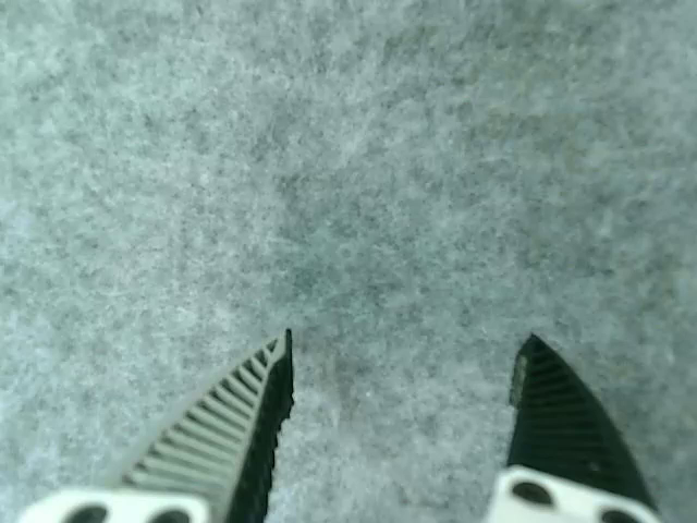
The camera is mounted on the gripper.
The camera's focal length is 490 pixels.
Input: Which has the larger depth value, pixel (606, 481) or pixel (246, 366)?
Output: Pixel (246, 366).
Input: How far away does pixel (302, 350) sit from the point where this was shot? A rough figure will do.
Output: 148 mm.
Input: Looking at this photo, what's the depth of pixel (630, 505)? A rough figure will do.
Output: 73 mm.
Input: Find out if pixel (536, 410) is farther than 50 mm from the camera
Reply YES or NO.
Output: YES.
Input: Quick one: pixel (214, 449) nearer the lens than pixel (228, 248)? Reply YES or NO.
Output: YES.
